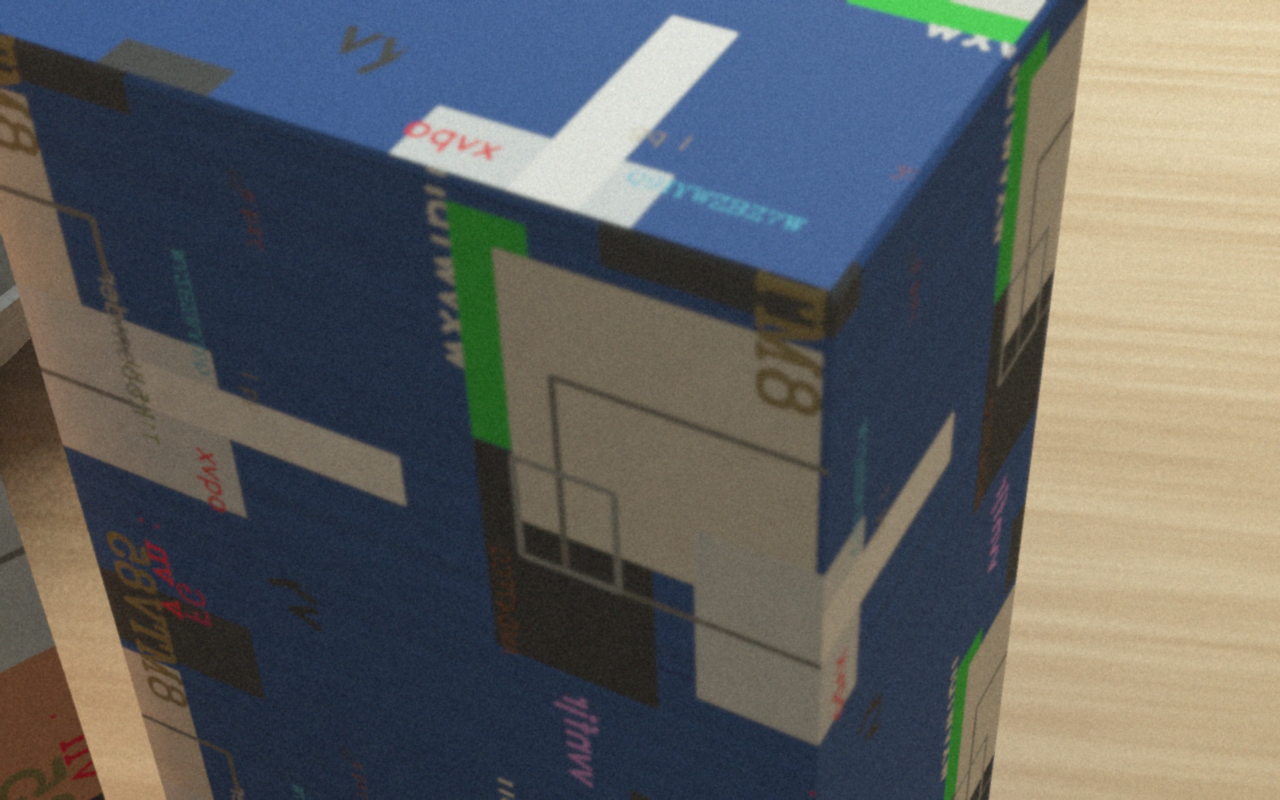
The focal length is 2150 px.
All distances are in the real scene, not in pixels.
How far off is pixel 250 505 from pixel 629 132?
0.077 m

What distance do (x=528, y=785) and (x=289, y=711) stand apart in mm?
38

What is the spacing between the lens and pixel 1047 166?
0.242 metres

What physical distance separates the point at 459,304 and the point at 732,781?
0.066 meters

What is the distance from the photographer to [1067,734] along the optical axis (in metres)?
0.354

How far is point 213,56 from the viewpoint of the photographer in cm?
22.1

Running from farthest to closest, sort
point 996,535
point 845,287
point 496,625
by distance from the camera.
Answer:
1. point 996,535
2. point 496,625
3. point 845,287

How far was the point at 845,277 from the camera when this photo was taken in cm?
19.1

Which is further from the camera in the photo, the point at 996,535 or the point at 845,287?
the point at 996,535

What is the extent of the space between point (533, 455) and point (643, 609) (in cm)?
2.1

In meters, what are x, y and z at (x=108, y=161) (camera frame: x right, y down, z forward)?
(-0.056, -0.025, 0.229)

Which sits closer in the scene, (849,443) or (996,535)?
(849,443)

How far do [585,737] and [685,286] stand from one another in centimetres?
7.5

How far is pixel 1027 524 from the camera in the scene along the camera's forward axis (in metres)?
0.390

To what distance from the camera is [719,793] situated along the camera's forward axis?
24.5cm

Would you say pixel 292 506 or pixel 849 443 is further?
pixel 292 506

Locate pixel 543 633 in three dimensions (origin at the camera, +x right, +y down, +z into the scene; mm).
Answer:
(-11, 26, 243)

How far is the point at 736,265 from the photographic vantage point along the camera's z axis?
0.193 metres

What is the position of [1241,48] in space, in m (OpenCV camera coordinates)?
(0.140, -0.082, 0.502)

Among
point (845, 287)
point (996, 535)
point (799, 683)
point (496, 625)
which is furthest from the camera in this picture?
point (996, 535)

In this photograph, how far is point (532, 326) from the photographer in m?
0.211

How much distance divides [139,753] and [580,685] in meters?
0.138

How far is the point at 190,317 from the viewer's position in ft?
0.784
